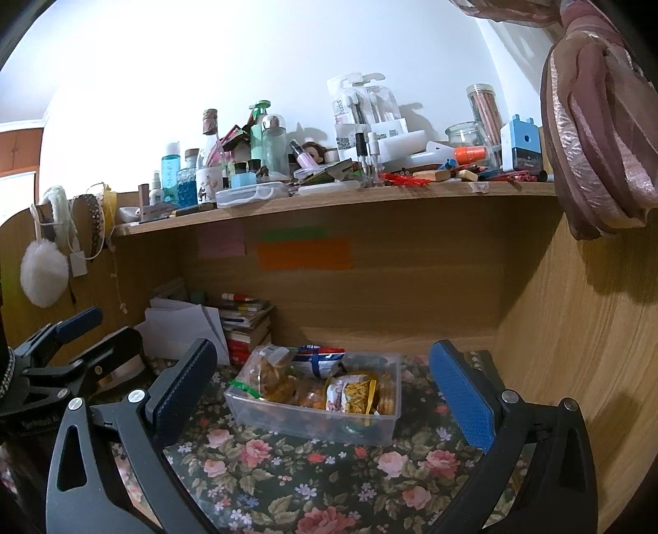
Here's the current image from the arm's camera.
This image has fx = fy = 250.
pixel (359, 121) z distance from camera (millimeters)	380
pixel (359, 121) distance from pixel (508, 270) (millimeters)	386
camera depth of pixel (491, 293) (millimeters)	432
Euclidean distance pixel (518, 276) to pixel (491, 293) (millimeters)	93
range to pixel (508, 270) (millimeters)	387
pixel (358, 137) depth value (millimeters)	247
